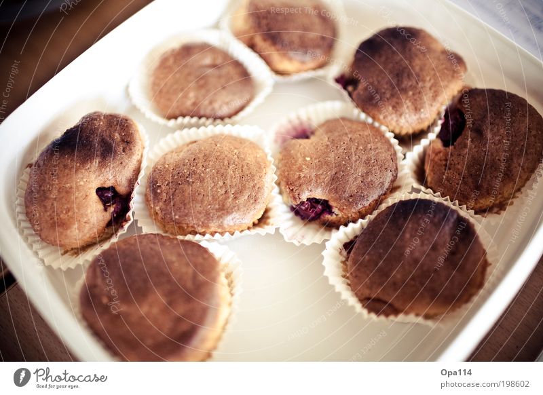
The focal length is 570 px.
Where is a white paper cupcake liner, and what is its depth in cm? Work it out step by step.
Position in the image: (356, 228)
Opposite edges: (322, 262), (497, 267)
Apparent size = √((497 - 322)² + (267 - 262)²) = 175 px
Actual size ≈ 7.4 cm
Depth = focal length · actual size / apparent size = 570 · 7.4 / 175 = 24.1 cm
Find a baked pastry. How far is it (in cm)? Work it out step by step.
Position in the image: (157, 299)
Opposite edges: (82, 288), (229, 310)
Apparent size = √((229 - 82)² + (310 - 288)²) = 149 px
Actual size ≈ 6.0 cm
Depth = focal length · actual size / apparent size = 570 · 6.0 / 149 = 23.0 cm
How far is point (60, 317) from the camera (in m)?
0.227
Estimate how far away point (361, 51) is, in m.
0.275
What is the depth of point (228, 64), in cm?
28.0
